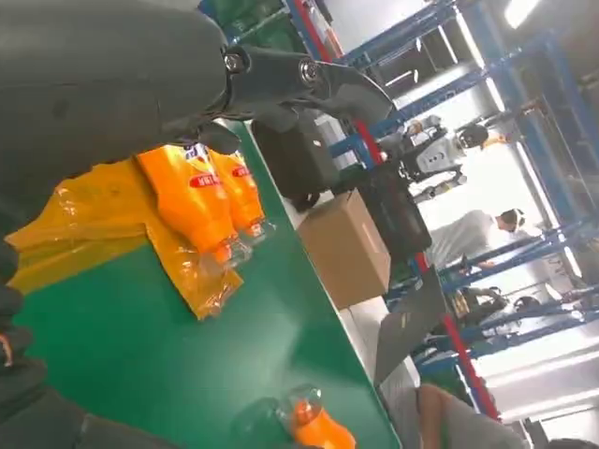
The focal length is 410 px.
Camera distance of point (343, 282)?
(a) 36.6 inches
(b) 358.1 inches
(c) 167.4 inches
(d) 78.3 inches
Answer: a
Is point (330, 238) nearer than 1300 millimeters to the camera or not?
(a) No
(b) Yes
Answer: b
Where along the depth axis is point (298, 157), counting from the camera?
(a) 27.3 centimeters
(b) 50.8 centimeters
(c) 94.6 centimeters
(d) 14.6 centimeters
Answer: c
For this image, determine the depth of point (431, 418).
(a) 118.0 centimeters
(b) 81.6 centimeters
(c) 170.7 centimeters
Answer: a
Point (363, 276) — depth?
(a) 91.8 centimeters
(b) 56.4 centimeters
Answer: a
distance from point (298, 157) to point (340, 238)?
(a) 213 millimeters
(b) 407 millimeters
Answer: a
